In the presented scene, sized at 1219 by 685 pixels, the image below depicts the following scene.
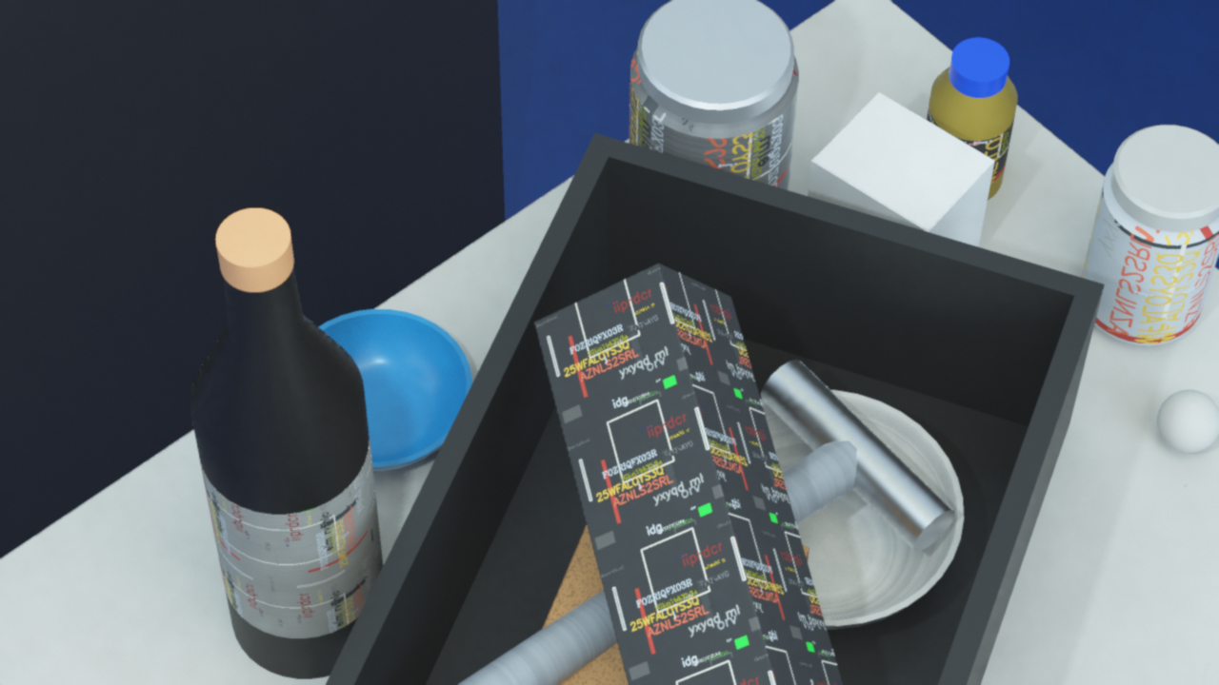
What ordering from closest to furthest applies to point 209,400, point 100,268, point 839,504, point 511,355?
point 209,400 < point 511,355 < point 839,504 < point 100,268

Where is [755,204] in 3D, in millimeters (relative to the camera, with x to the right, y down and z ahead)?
(71, -67, 1423)

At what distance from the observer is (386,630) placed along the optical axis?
129.2cm

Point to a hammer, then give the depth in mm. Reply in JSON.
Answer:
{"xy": [808, 490], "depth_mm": 1385}

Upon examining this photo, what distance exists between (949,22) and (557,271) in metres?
1.24

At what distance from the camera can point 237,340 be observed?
3.994ft

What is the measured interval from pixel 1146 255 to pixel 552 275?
0.983ft

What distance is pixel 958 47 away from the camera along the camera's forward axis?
4.961 feet

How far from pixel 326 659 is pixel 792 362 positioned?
0.27 meters

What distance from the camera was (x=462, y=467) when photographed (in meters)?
1.34

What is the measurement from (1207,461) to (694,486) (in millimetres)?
340

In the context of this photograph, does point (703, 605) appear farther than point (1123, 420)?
No

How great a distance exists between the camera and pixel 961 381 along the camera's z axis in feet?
4.85

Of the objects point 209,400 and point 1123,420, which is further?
point 1123,420

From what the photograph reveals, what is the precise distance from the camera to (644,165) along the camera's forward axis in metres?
1.43

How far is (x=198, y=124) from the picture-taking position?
6.365 feet

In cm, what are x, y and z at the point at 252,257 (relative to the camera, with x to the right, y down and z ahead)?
(-14.3, -3.4, 117.2)

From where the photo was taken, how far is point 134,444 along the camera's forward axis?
2.14m
